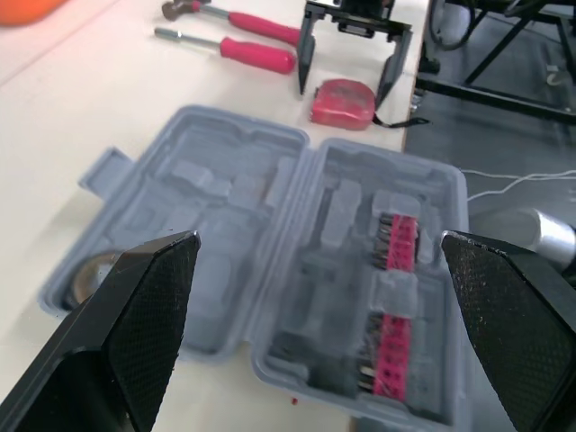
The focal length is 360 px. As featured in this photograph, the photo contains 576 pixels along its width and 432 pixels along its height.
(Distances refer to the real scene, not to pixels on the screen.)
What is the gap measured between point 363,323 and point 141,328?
0.585 ft

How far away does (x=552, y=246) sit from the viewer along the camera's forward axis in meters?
0.30

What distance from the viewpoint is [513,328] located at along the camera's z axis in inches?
2.76

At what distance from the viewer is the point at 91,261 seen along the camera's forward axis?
22.6cm

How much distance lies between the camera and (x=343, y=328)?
21.7 cm

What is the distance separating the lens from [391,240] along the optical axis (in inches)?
9.83

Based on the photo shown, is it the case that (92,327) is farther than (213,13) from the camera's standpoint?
No

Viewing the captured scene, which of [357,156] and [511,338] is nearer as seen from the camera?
[511,338]

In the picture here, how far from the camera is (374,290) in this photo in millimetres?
228

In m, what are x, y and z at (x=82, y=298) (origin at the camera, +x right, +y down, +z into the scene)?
(-0.124, 0.051, 0.211)

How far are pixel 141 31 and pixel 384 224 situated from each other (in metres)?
0.37

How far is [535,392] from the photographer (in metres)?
0.06

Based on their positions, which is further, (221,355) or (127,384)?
(221,355)

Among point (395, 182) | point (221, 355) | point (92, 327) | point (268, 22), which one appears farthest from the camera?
point (268, 22)

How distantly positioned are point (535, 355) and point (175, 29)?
476mm

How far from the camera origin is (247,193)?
0.894 ft

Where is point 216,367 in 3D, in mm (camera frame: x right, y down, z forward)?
(-41, 88, 202)

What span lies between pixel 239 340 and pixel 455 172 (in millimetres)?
216

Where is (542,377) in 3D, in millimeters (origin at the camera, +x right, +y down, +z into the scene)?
(46, 29, 62)

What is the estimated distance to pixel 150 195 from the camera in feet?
0.87

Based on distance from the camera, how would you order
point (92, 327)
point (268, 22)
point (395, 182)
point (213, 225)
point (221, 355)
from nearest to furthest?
point (92, 327) < point (221, 355) < point (213, 225) < point (395, 182) < point (268, 22)

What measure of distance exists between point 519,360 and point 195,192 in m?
0.24
